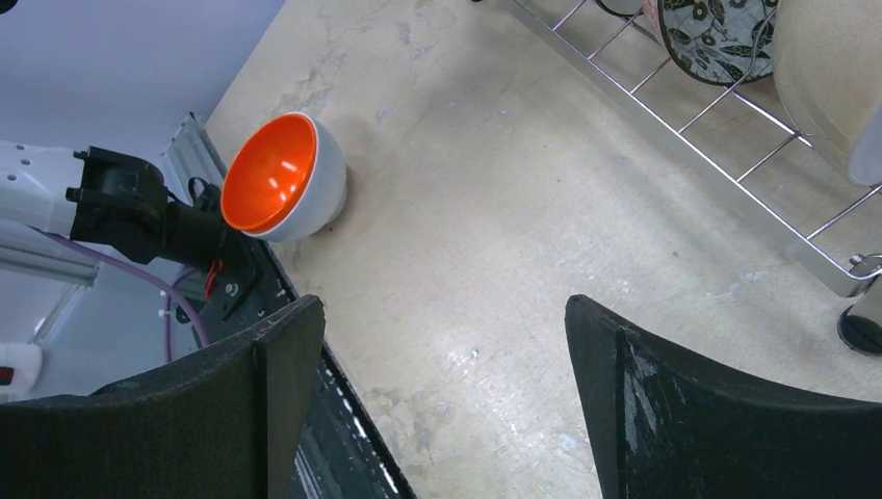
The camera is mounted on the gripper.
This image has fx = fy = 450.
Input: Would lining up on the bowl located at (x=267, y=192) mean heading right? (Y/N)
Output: N
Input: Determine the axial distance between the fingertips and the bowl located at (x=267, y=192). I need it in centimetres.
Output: 23.5 cm from the fingertips.
